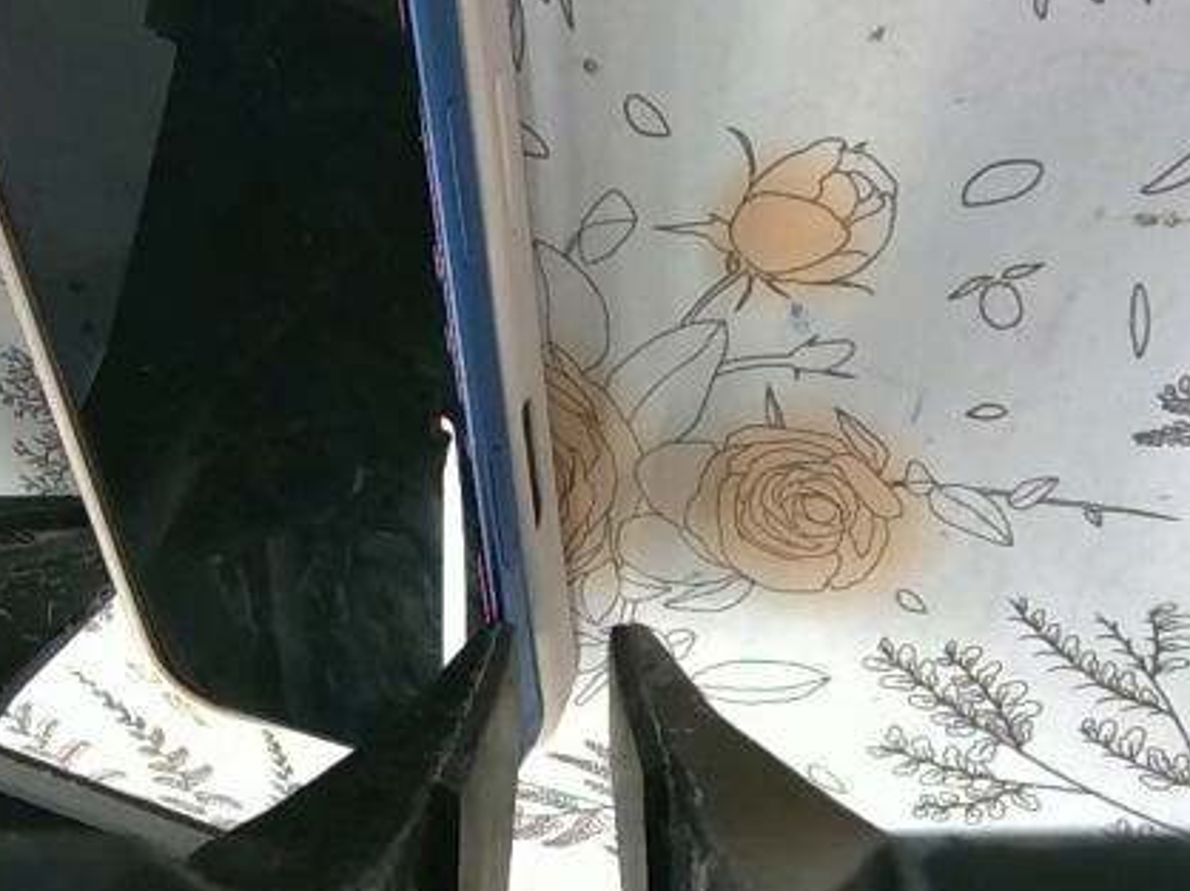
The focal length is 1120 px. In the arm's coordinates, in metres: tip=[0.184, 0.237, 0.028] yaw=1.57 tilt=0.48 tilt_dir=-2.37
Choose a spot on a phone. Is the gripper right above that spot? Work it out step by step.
Phone: at (294, 365)
Going straight down, the gripper lands at: (603, 580)
Gap right in the picture: about -0.035 m
Gap up in the picture: about 0.037 m
Picture right, in the arm's axes = (cos(yaw), sin(yaw)) = (cos(1.57), sin(1.57)) = (0.001, 1.000)
Picture up, in the arm's axes = (-sin(yaw), cos(yaw)) = (-1.000, 0.001)
Move = gap right * picture right + gap up * picture up = -0.035 * (0.001, 1.000) + 0.037 * (-1.000, 0.001) = (-0.037, -0.035) m
Target = tip + move = (0.184, 0.237) + (-0.037, -0.035) = (0.147, 0.202) m
Distance to move = sqrt((-0.037)^2 + (-0.035)^2) = 0.051 m
Lined up (within 0.02 m)? 0.051 >= 0.02, so no
